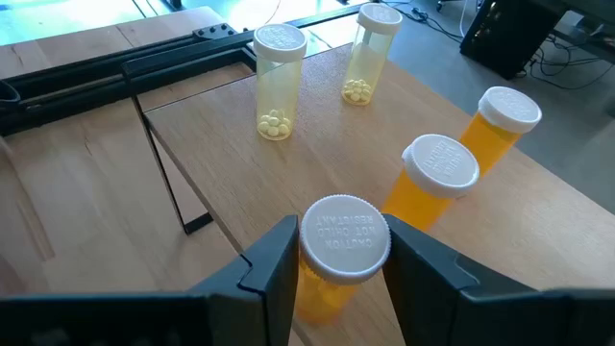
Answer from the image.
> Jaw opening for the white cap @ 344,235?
The white cap @ 344,235: about 2.6 centimeters.
